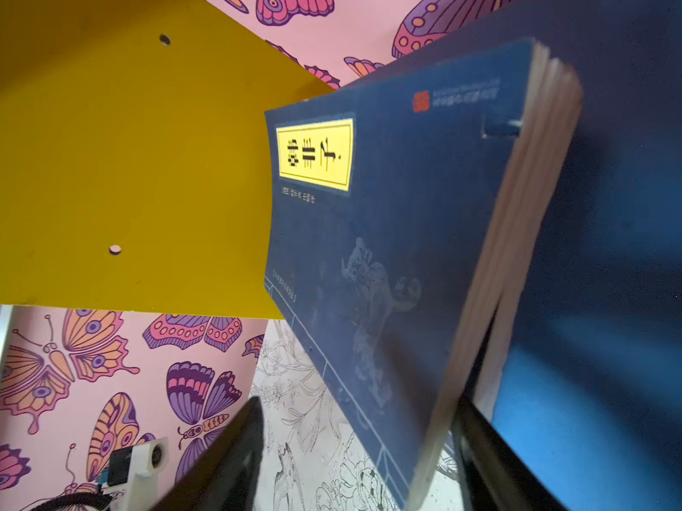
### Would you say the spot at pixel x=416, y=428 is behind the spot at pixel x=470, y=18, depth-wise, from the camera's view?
no

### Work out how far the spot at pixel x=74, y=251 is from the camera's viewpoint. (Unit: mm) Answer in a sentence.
The range from the camera to the spot at pixel x=74, y=251 is 177 mm.

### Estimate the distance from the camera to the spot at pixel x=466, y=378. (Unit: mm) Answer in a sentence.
From the lens, the spot at pixel x=466, y=378 is about 91 mm away.

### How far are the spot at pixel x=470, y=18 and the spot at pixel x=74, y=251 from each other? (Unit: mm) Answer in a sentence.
In the real scene, the spot at pixel x=470, y=18 and the spot at pixel x=74, y=251 are separated by 373 mm, point to point.

